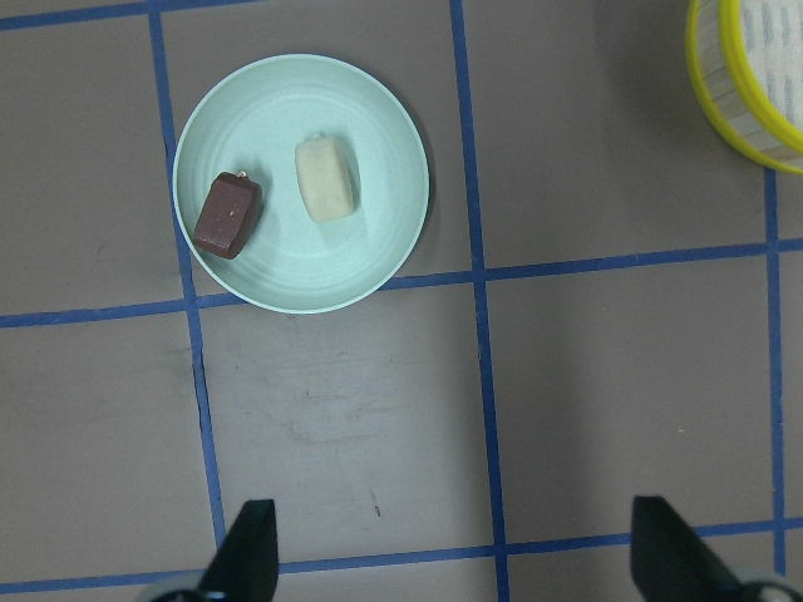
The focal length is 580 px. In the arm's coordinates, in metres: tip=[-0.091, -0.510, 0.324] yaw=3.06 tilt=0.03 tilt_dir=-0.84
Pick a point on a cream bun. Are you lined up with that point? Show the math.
Cream bun: pixel (326, 181)
Where the gripper would land: (427, 337)
Error right in the image ≈ -0.076 m
Error up in the image ≈ 0.124 m
Image right, in the arm's axes = (cos(yaw), sin(yaw)) = (cos(3.06), sin(3.06)) = (-0.997, 0.082)
Image up, in the arm's axes = (-sin(yaw), cos(yaw)) = (-0.082, -0.997)
Move = error right × image right + error up × image up = -0.076 × (-0.997, 0.082) + 0.124 × (-0.082, -0.997) = (0.066, -0.130) m
Target = tip + move = (-0.091, -0.510) + (0.066, -0.130) = (-0.025, -0.640) m
Length of the move = √(0.066² + (-0.130)²) = 0.146 m
Lined up (within 0.02 m)? 0.146 ≥ 0.02, so no
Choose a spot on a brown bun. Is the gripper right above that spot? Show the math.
Brown bun: pixel (228, 215)
Where the gripper would land: (427, 337)
Error right in the image ≈ -0.150 m
Error up in the image ≈ 0.099 m
Image right, in the arm's axes = (cos(yaw), sin(yaw)) = (cos(3.06), sin(3.06)) = (-0.997, 0.082)
Image up, in the arm's axes = (-sin(yaw), cos(yaw)) = (-0.082, -0.997)
Move = error right × image right + error up × image up = -0.150 × (-0.997, 0.082) + 0.099 × (-0.082, -0.997) = (0.141, -0.111) m
Target = tip + move = (-0.091, -0.510) + (0.141, -0.111) = (0.050, -0.621) m
Length of the move = √(0.141² + (-0.111)²) = 0.179 m
Lined up (within 0.02 m)? 0.179 ≥ 0.02, so no
